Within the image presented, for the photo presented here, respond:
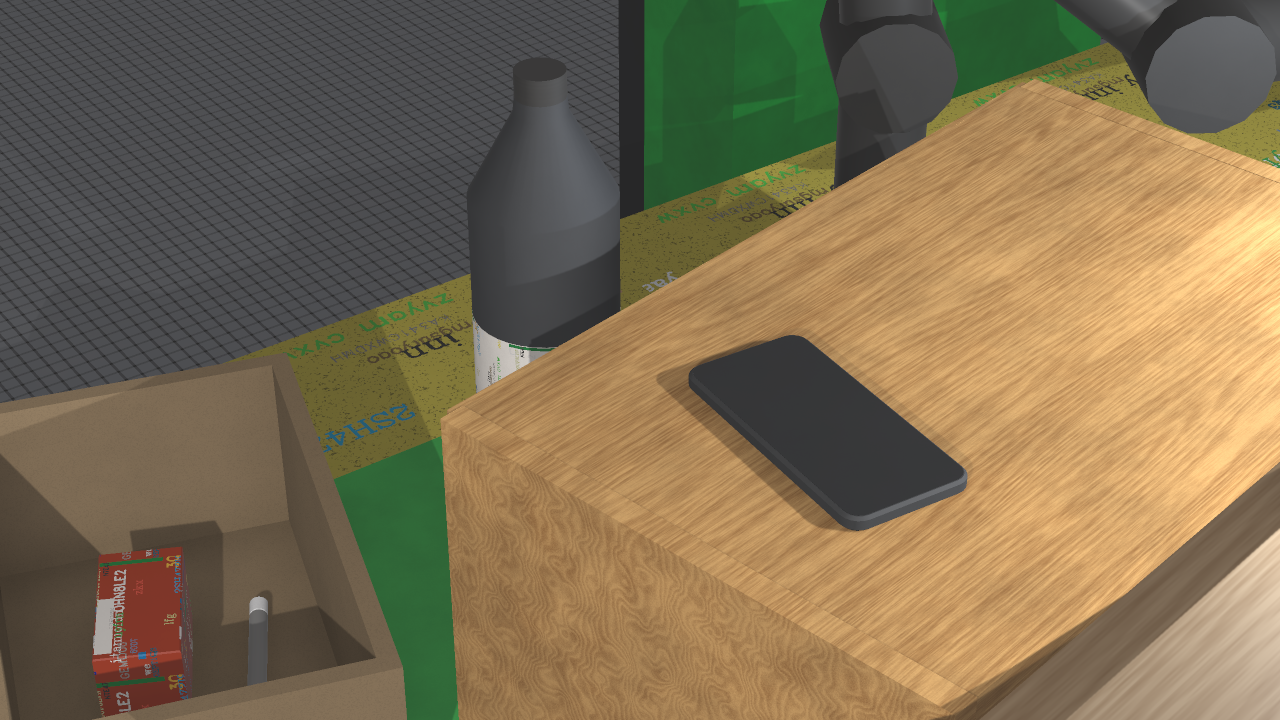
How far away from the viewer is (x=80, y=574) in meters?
1.339

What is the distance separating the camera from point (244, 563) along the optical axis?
4.424 ft

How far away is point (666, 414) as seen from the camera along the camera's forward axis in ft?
3.456

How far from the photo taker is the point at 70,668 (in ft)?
4.161

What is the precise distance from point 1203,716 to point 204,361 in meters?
2.252

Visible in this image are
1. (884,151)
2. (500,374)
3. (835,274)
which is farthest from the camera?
(884,151)

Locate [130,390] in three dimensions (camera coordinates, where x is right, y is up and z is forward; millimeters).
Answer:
(-300, -18, 1297)

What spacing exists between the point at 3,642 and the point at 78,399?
0.162m

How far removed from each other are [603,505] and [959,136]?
41.0 cm

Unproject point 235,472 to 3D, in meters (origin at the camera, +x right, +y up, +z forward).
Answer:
(-0.248, -0.069, 1.352)

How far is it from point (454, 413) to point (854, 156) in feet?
1.810

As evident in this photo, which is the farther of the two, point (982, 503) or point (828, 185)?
point (828, 185)

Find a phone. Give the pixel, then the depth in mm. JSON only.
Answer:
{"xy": [827, 432], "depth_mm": 1027}

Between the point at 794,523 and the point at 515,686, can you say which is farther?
the point at 515,686

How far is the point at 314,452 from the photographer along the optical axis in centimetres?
124.6

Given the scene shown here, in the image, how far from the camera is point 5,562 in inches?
52.48

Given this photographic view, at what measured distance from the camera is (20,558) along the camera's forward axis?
1.335 m

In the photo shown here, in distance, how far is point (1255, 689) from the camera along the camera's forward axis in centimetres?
106.0
